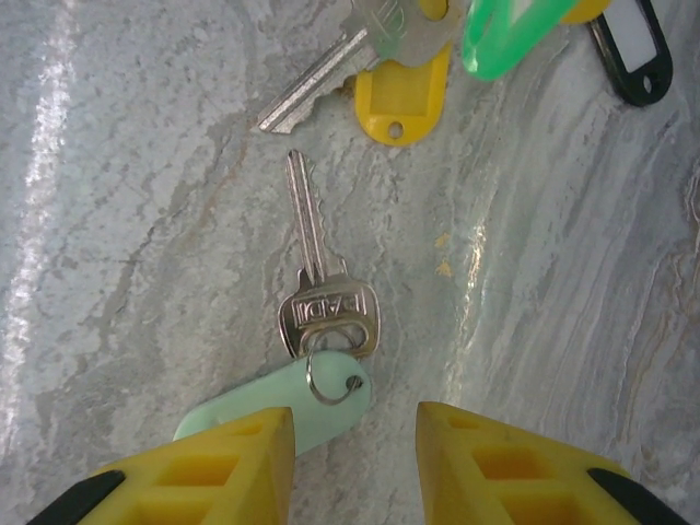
the yellow tag at pixel 399,98 - width (inches): 1
depth to the keys at pixel 325,295 (inches): 4
line length the keys at pixel 325,295 to the yellow tag at pixel 399,98 (inches): 2
